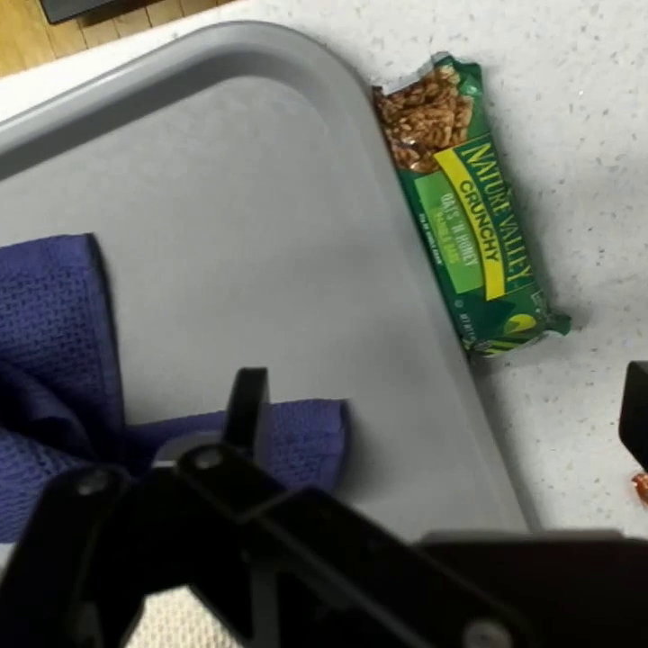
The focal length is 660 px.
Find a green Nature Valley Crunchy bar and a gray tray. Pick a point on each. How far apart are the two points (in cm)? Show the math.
Green Nature Valley Crunchy bar: pixel (454, 183), depth ~ 27.0 cm
Gray tray: pixel (206, 158), depth ~ 29.3 cm
Gap in the image plane ~ 10.7 cm
Depth gap = 29.3 - 27.0 = 2.3 cm
Straight-line distance = sqrt(gap in the image plane**2 + depth gap**2) = sqrt(10.7**2 + 2.3**2) = 10.9 cm
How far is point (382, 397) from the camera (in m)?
0.32
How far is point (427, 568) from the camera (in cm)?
7.9
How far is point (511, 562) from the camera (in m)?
0.09
